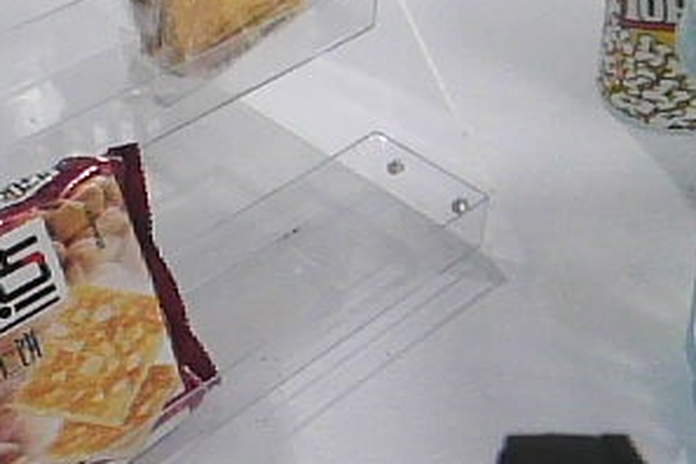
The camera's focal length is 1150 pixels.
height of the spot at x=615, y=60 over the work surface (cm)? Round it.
3

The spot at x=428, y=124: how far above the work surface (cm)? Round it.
0

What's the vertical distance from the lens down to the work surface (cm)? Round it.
39

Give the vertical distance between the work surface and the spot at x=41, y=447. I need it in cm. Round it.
4

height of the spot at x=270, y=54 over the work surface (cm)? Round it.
10

